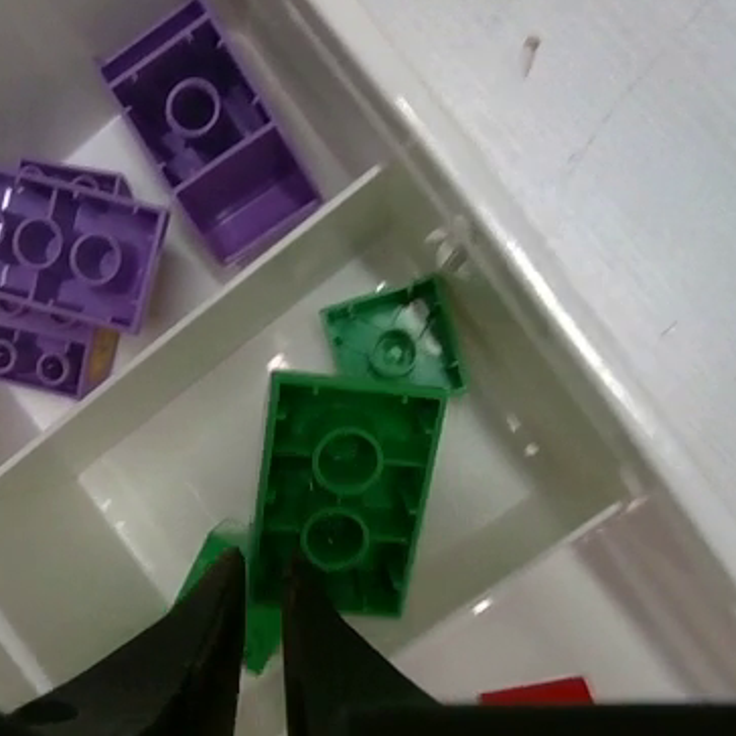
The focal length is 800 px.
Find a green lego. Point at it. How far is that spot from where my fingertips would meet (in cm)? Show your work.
Where the fingertips would meet: at (262, 567), depth ~ 14.9 cm
Green lego: at (388, 335), depth ~ 20.7 cm
Forward = object depth - fingertip depth = 20.7 - 14.9 = 5.8 cm
Right of the fingertips ~ 3.0 cm
Down from the fingertips ~ -5.4 cm
Straight-line distance = sqrt(forward**2 + right**2 + down**2) = sqrt(5.8**2 + 3.0**2 + (-5.4)**2) = 8.5 cm
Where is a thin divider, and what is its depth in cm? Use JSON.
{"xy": [284, 268], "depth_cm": 18.4}
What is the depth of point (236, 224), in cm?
20.2
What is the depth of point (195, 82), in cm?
18.7
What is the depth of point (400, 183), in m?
0.165
